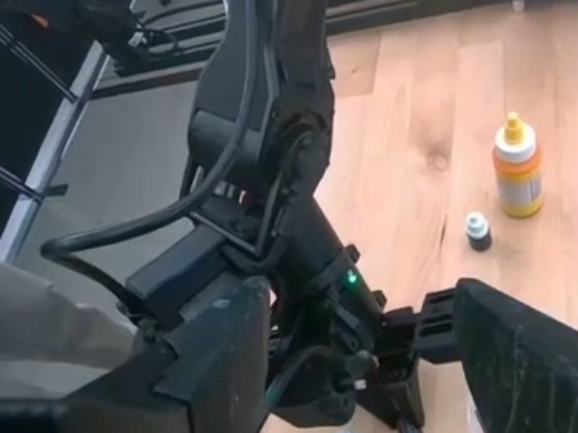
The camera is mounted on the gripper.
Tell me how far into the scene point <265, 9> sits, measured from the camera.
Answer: Point <265, 9> sits about 240 millimeters away.
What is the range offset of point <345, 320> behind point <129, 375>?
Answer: Roughly 227 millimeters farther from the camera.
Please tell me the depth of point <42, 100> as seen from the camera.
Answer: I'd say 2066 millimeters.
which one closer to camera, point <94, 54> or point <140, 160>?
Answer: Pretty sure it's point <140, 160>.
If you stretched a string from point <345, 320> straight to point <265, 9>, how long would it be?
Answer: Roughly 175 millimeters in a straight line.
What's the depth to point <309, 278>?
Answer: Around 294 millimeters.
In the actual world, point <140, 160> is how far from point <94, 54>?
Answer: 745 millimeters
